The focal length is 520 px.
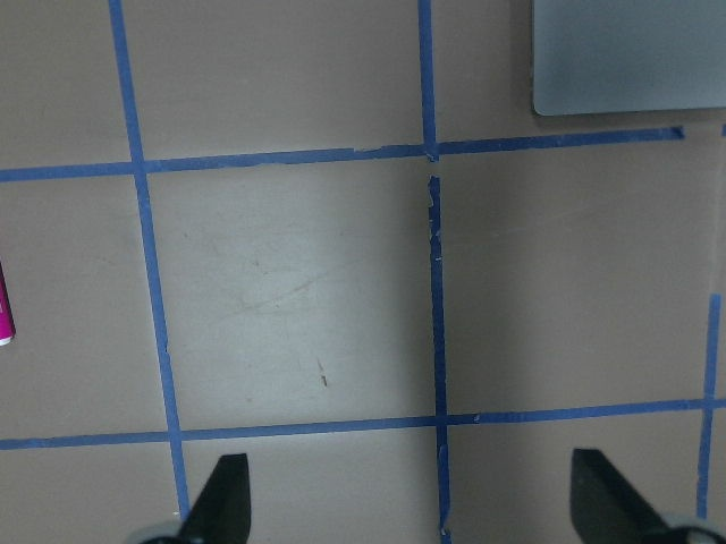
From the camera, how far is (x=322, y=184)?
434 millimetres

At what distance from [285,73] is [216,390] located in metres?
0.279

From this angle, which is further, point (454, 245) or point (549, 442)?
point (549, 442)

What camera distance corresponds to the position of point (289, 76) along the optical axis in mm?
418

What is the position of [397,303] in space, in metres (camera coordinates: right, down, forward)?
(0.026, 0.028, 0.454)

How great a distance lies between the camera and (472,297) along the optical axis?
45.3 cm

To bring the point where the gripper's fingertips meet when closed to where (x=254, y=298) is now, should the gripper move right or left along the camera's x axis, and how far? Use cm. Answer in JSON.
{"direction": "left", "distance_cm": 11.0}

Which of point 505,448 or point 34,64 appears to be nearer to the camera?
point 34,64

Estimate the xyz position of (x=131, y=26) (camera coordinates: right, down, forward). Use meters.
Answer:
(-0.186, -0.192, 0.410)

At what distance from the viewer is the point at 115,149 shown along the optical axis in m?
0.429

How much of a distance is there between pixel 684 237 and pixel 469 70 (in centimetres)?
23.0

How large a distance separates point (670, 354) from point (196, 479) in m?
0.444

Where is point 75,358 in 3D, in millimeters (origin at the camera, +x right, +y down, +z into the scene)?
(-259, 78, 463)

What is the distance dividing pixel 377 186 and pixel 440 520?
318 millimetres

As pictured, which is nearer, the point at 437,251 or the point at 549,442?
the point at 437,251

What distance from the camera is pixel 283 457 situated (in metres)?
0.483

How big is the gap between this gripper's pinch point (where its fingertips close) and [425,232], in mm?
298

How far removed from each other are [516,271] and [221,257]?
0.826ft

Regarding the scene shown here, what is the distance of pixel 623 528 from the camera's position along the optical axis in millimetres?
115

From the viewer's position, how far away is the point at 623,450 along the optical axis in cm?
48.1

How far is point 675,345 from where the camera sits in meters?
0.461

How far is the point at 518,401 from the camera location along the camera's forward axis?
0.472m

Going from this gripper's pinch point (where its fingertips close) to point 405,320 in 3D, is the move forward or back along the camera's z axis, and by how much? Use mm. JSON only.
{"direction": "forward", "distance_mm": 297}

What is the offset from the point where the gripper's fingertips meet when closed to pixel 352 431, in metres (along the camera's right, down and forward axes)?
(-0.026, 0.088, 0.317)

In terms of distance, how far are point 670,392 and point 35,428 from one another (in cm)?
57.6
